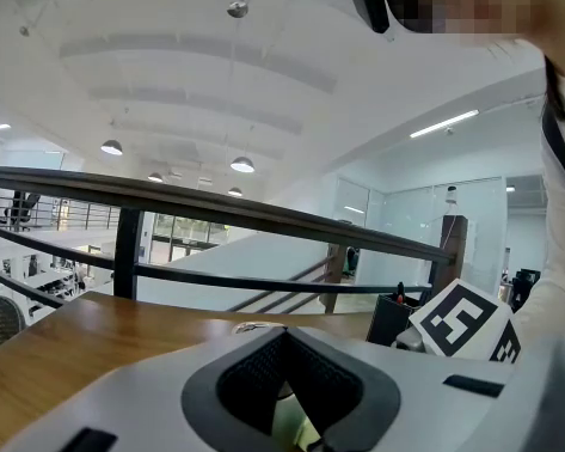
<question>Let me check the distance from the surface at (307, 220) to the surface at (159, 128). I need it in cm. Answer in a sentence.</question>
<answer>Taking depth into account, the surface at (307, 220) and the surface at (159, 128) are 616.8 cm apart.</answer>
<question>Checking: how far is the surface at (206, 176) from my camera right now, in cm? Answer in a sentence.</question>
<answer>The surface at (206, 176) lies at roughly 613.9 cm from the camera.</answer>
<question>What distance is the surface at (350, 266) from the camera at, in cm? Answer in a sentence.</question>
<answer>The surface at (350, 266) sits 501.2 cm from the camera.</answer>
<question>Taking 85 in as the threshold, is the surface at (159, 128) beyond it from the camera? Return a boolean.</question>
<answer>true</answer>
